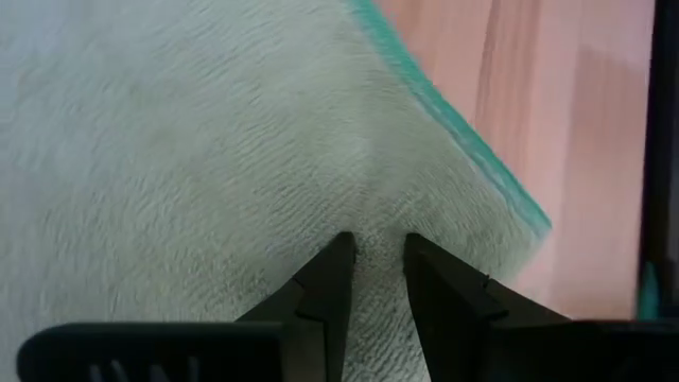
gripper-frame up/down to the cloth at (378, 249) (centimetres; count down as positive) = -1
